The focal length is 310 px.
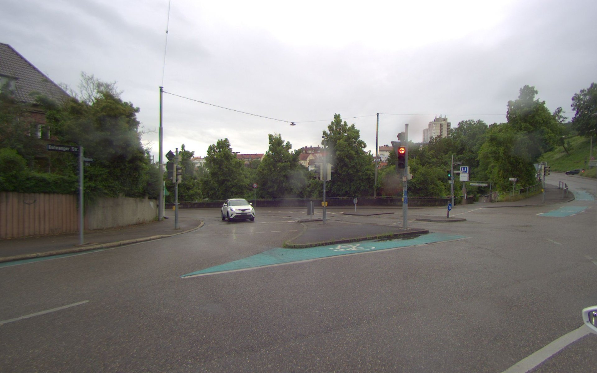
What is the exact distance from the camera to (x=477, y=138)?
7582cm

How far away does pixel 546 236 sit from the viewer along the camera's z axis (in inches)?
388

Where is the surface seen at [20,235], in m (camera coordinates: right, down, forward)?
(-9.89, 1.60, 10.82)

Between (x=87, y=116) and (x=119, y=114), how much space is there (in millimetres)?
1374

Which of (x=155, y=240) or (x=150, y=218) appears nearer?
(x=155, y=240)

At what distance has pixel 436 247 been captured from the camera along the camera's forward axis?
8.16m

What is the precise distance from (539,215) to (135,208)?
2196cm

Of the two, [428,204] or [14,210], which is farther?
[428,204]

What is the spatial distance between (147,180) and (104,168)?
178 inches

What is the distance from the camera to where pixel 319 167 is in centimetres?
1600

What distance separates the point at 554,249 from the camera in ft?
25.5

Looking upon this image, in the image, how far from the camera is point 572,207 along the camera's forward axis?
19.9 metres

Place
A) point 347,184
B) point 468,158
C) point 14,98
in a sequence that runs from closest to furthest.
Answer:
point 14,98 → point 347,184 → point 468,158

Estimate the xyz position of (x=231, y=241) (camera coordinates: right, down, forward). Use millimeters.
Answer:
(-2297, 1675, 10122)

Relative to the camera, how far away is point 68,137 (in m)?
12.7

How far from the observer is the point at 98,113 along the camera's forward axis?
1290cm

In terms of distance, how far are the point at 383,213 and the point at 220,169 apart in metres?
29.9

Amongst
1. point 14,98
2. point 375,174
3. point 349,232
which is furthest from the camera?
point 375,174

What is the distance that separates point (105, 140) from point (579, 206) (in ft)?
92.3

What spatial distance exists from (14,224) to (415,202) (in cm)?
2840

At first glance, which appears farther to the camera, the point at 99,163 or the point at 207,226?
the point at 207,226

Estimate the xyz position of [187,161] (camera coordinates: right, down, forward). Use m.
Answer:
(-18.35, -4.24, 49.73)

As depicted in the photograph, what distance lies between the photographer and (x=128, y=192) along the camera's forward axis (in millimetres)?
16820
